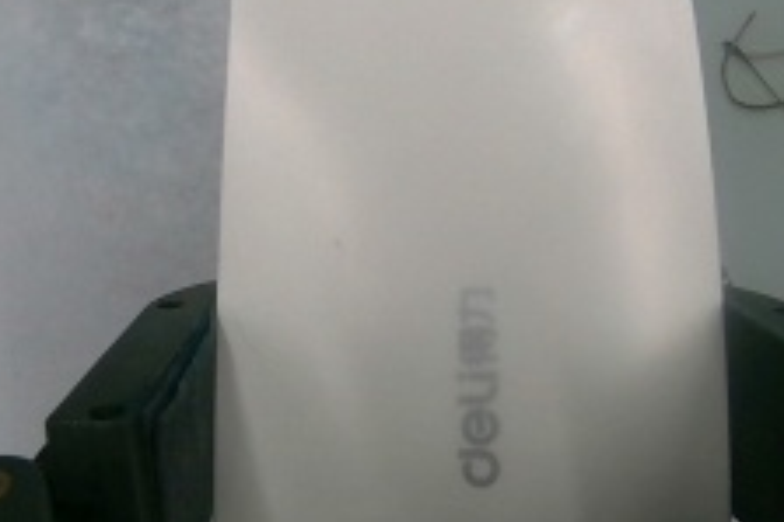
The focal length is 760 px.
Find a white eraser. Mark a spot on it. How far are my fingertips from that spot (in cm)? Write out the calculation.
Where the fingertips would meet: pixel (464, 359), depth: about 11.2 cm
White eraser: pixel (474, 464), depth: about 8.7 cm
Forward = object depth - fingertip depth = 8.7 - 11.2 = -2.5 cm
Right of the fingertips: about -0.1 cm
Down from the fingertips: about 1.1 cm
Total distance = sqrt(forward^2 + right^2 + down^2) = sqrt((-2.5)^2 + (-0.1)^2 + 1.1^2) = 2.7 cm
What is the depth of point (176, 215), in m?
0.183
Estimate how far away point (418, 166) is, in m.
0.089
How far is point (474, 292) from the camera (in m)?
0.088
